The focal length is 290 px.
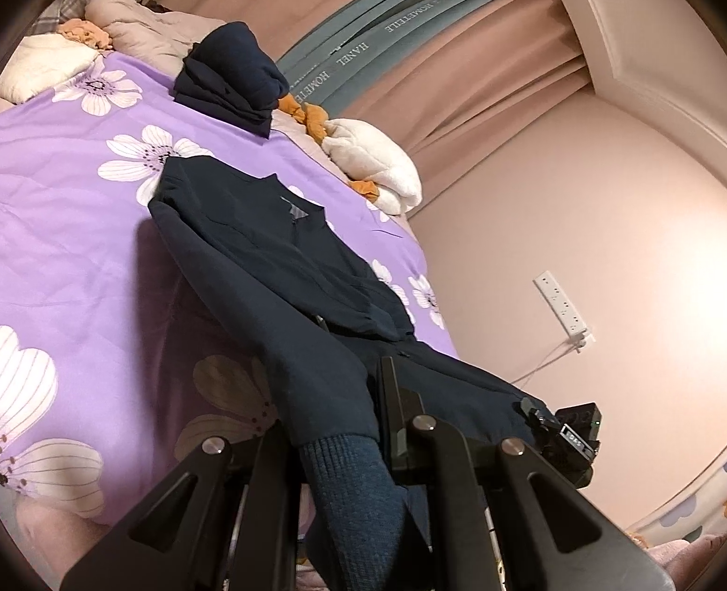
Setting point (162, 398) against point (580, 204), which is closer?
point (162, 398)

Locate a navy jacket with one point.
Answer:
[274,250]

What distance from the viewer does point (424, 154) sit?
5.190 ft

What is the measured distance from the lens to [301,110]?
0.975 meters

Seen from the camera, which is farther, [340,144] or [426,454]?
[340,144]

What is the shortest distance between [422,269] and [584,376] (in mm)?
826

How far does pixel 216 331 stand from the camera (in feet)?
0.938

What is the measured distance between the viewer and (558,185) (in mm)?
1262

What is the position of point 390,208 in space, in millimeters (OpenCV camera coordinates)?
(103, -336, 1078)

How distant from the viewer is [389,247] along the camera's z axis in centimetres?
101.5

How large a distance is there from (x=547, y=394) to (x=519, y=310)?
41.4cm

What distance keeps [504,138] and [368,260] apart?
1.512m

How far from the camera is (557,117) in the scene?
4.515 ft

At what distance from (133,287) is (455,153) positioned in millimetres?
1836

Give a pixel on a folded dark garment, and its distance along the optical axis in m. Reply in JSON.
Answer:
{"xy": [231, 76], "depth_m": 0.513}

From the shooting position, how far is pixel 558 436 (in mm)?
267

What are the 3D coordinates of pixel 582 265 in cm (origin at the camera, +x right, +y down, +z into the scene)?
(101.6, -13.7, 104.9)

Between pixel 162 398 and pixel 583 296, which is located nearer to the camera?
pixel 162 398

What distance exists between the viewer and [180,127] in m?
0.430
